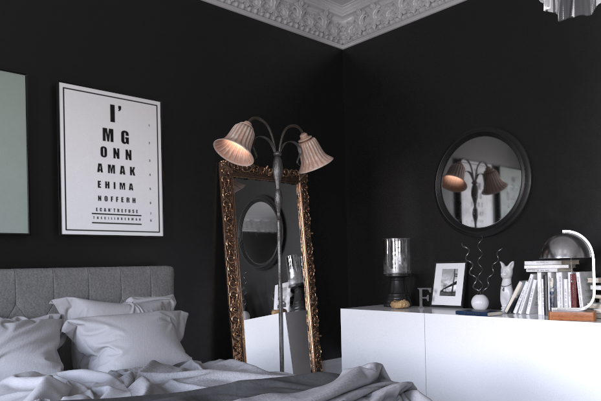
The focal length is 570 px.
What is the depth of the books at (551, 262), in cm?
419.9
